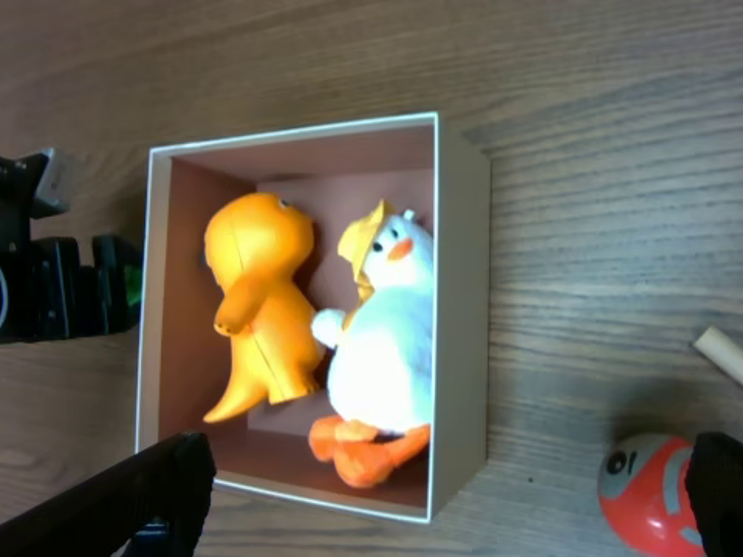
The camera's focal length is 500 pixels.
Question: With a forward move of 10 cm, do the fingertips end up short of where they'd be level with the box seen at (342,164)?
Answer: yes

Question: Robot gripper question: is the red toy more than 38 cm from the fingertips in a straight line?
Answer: no

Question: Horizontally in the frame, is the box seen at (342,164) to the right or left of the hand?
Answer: left

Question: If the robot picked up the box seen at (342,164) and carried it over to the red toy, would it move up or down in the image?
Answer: down

